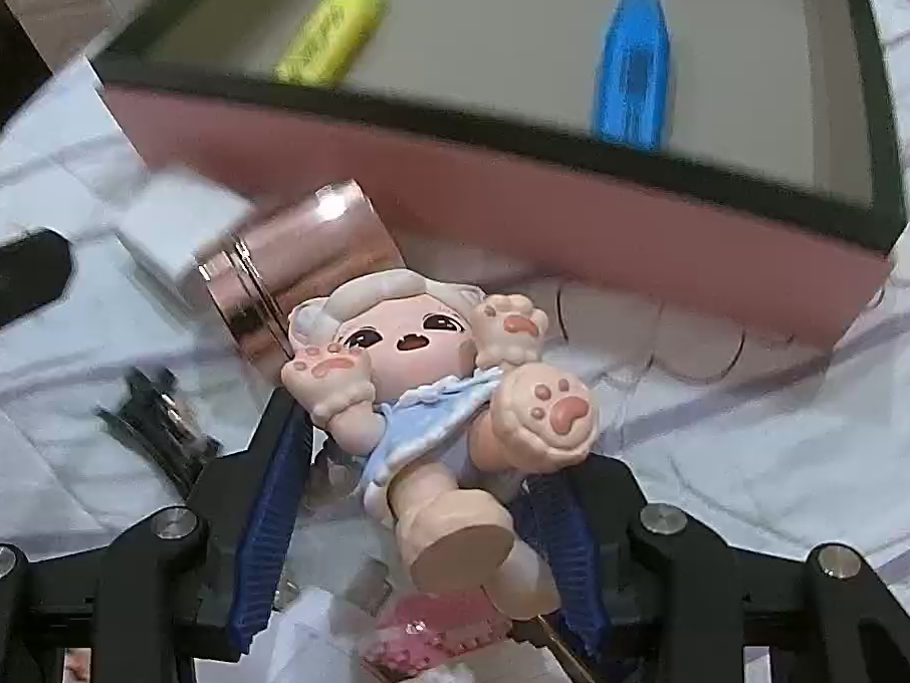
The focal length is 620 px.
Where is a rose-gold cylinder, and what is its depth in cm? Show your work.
Pixel: (292, 254)
Opposite edges: (226, 326), (378, 217)
Size in the image = √((378 - 226)² + (326 - 217)²) = 187 px
Real size ≈ 5.1 cm
Depth = focal length · real size / size in the image = 620 · 5.1 / 187 = 16.9 cm
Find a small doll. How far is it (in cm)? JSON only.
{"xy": [426, 381], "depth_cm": 10.4}
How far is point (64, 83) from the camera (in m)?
0.318
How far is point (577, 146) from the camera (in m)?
0.149
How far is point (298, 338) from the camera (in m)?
0.122
